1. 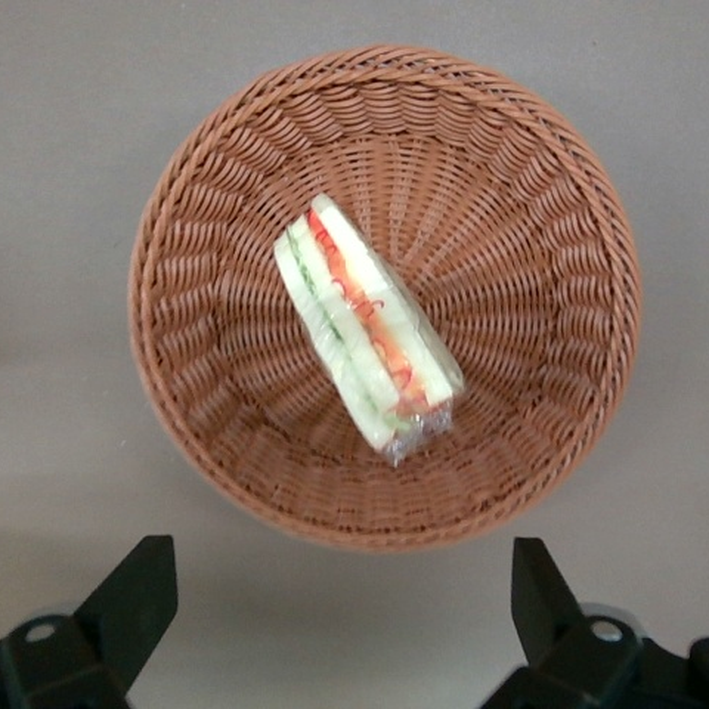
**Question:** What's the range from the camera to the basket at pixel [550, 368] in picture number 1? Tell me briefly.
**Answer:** Estimated at 37.3 cm.

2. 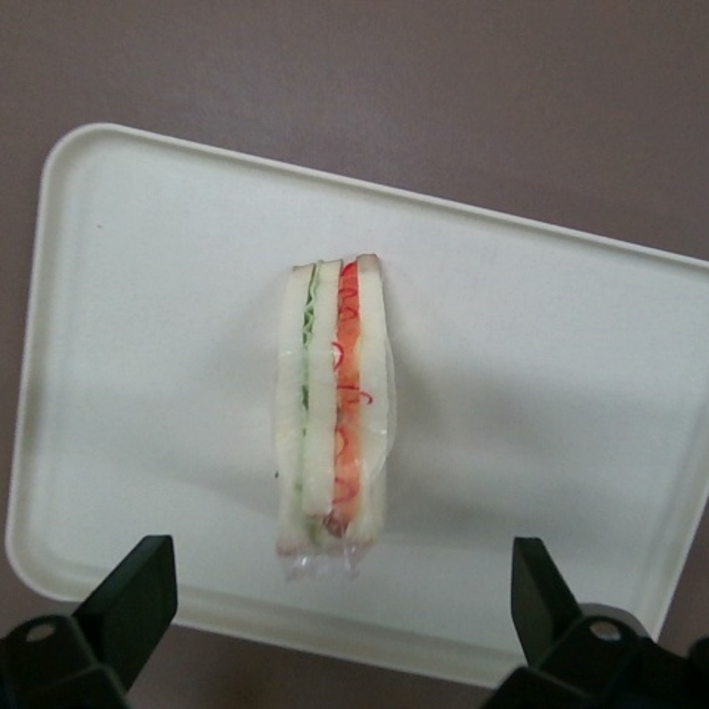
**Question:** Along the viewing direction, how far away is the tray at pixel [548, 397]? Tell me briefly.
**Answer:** 31.5 cm.

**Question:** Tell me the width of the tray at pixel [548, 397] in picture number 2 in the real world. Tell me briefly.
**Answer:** 27.4 cm

